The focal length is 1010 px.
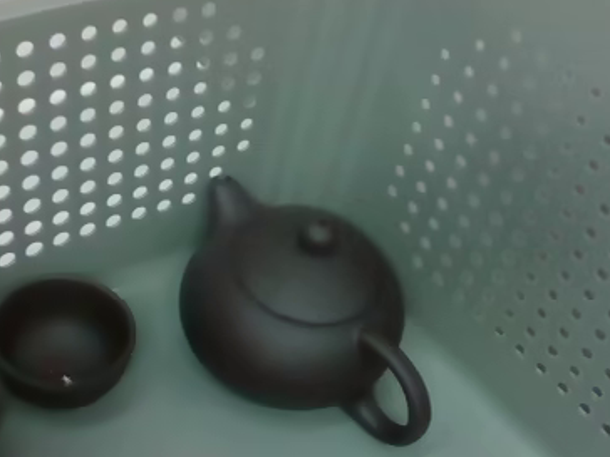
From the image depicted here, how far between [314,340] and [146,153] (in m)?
0.088

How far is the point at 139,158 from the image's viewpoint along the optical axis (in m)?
0.355

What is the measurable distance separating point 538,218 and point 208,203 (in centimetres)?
12.6

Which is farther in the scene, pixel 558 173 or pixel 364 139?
pixel 364 139

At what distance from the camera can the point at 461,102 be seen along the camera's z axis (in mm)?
344

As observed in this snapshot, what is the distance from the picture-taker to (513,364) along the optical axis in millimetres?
368

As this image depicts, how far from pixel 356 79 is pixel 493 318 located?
0.100 m

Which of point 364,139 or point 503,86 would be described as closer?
point 503,86

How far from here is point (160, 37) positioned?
1.073ft

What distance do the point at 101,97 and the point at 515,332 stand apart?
0.165m

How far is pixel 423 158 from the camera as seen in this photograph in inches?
14.39

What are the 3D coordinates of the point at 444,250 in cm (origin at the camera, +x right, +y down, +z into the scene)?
(5.2, 0.8, 37.5)

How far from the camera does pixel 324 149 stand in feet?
1.257

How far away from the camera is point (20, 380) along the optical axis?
333mm

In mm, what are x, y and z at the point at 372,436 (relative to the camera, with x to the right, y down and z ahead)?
(25, 75, 363)

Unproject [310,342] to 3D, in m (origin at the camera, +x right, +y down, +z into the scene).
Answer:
(0.002, 0.039, 0.341)

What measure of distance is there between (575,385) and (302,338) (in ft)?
0.316

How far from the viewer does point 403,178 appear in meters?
0.378

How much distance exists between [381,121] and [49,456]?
16.4 centimetres

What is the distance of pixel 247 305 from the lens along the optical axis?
1.125ft
